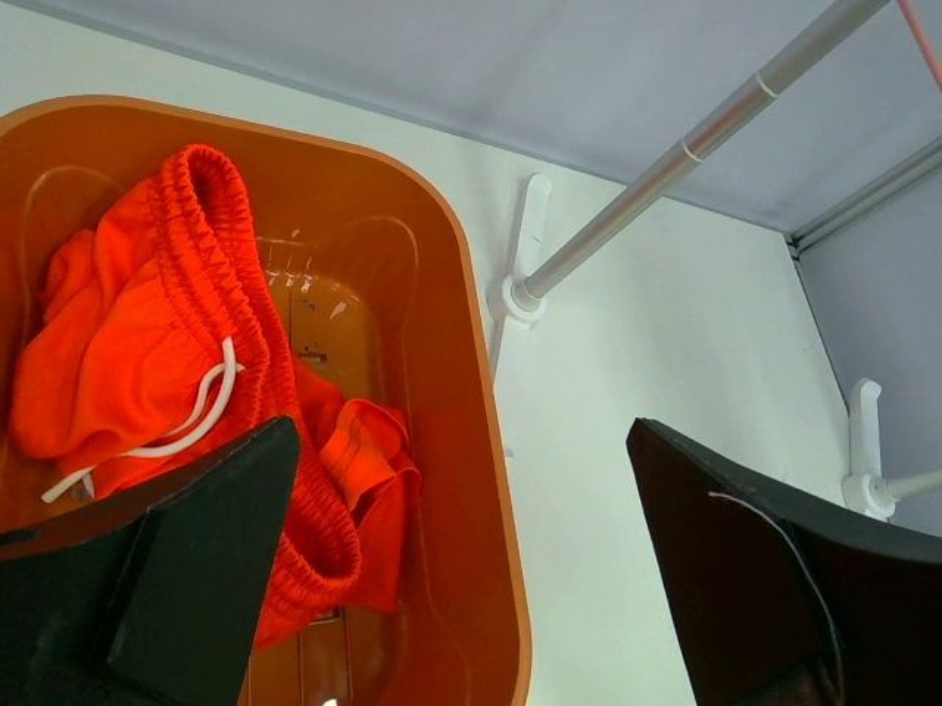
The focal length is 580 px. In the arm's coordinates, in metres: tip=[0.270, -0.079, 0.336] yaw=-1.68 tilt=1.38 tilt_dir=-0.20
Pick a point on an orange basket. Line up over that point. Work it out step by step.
Orange basket: pixel (405, 199)
Spot straight below the gripper: (307, 555)
Offset right in the picture ≈ 0.027 m
Offset up in the picture ≈ 0.241 m
Picture right, in the arm's axes = (cos(yaw), sin(yaw)) = (cos(-1.68), sin(-1.68)) = (-0.109, -0.994)
Picture up, in the arm's axes = (-sin(yaw), cos(yaw)) = (0.994, -0.109)
Move = offset right · picture right + offset up · picture up = 0.027 · (-0.109, -0.994) + 0.241 · (0.994, -0.109) = (0.237, -0.053) m
Goal = tip + move = (0.270, -0.079) + (0.237, -0.053) = (0.507, -0.132) m
Distance to move = √(0.237² + (-0.053)²) = 0.243 m
Already lined up (within 0.02 m)? 0.243 ≥ 0.02, so no
